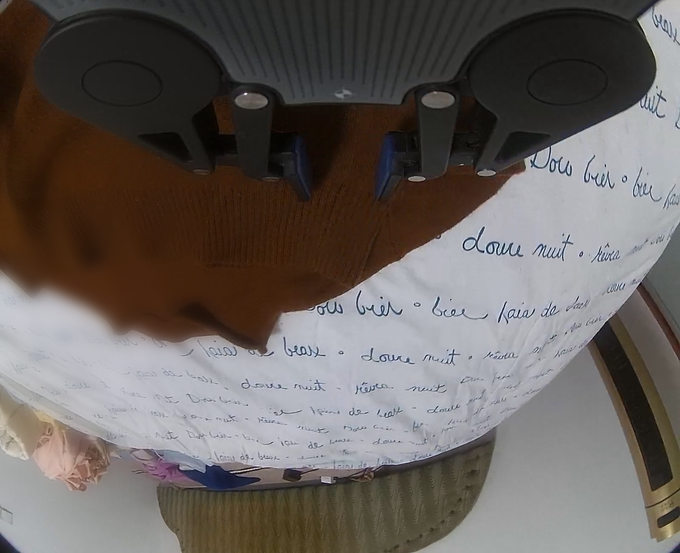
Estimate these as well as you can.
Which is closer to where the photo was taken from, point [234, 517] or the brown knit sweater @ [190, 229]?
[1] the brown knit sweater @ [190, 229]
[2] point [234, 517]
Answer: 1
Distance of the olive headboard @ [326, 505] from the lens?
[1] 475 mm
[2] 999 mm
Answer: 2
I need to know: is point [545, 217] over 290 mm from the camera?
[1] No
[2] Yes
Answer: 1
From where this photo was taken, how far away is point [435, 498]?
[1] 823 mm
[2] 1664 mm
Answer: 1
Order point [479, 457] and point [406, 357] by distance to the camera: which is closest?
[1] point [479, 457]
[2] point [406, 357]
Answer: 2
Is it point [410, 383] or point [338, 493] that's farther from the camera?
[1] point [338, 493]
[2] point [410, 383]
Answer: 1
